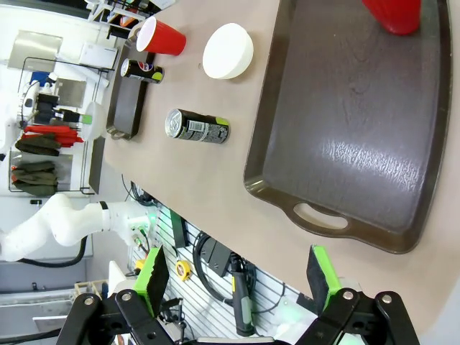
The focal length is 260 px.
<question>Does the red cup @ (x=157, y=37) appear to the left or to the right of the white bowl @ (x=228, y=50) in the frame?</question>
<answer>Left.</answer>
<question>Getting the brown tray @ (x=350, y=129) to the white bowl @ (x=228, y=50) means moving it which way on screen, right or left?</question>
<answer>Left.</answer>
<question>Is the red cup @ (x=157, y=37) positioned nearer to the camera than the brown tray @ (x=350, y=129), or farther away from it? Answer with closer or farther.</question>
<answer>Farther.</answer>
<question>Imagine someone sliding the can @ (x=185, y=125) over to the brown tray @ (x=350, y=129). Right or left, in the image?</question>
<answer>Right.</answer>
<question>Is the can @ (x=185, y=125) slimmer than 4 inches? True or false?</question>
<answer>True.</answer>
